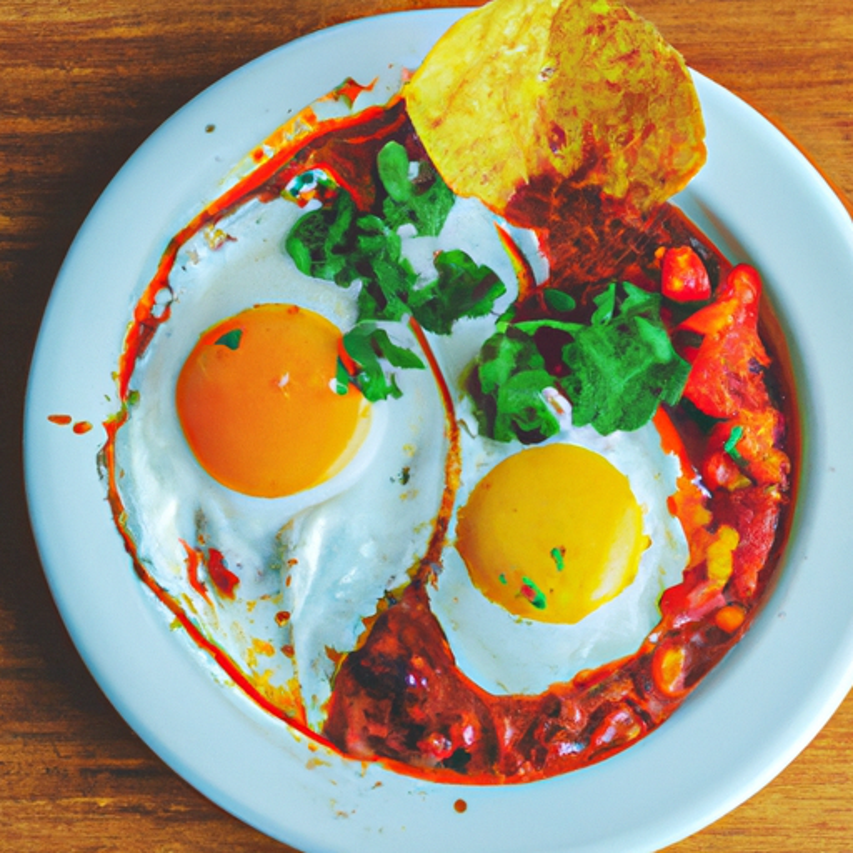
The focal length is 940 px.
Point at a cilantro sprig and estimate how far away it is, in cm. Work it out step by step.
Position in the image: (389, 269)
Edge pixels: (382, 149), (399, 395)
Size in pixels = √((399 - 382)² + (395 - 149)²) = 247 px
Physical size ≈ 5.8 cm
Distance = focal length × physical size / size in pixels = 940 × 5.8 / 247 = 22.1 cm
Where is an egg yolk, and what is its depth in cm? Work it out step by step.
Position in the image: (269, 402)
Edge pixels: (242, 314), (295, 492)
Size in pixels = √((295 - 242)² + (492 - 314)²) = 186 px
Physical size ≈ 4.2 cm
Distance = focal length × physical size / size in pixels = 940 × 4.2 / 186 = 21.2 cm
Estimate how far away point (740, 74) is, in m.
0.23
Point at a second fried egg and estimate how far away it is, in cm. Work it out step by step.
Position in the image: (557, 555)
Edge pixels: (473, 678), (647, 425)
Size in pixels = √((647 - 473)² + (678 - 425)²) = 307 px
Physical size ≈ 7.1 cm
Distance = focal length × physical size / size in pixels = 940 × 7.1 / 307 = 21.7 cm
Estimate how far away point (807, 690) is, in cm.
21.5
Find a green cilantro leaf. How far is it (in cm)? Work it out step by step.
Position in the image: (622, 364)
Edge pixels: (605, 433), (640, 289)
Size in pixels = √((640 - 605)² + (433 - 289)²) = 148 px
Physical size ≈ 3.4 cm
Distance = focal length × physical size / size in pixels = 940 × 3.4 / 148 = 21.6 cm
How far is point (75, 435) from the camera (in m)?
0.22
